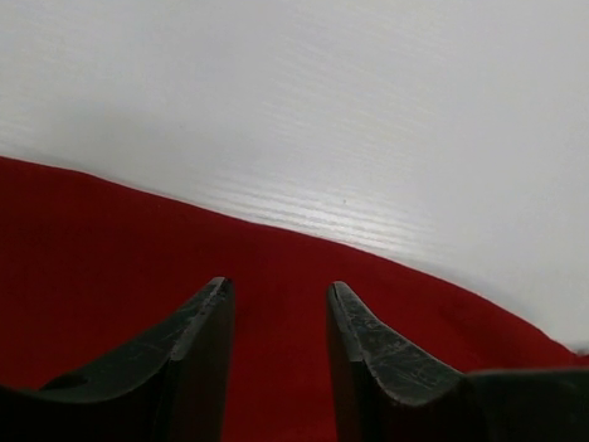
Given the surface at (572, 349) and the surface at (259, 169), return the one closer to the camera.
Looks like the surface at (259, 169).
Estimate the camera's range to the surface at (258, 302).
Estimated at 24.8 centimetres.
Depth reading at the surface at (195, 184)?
23.5 centimetres from the camera.
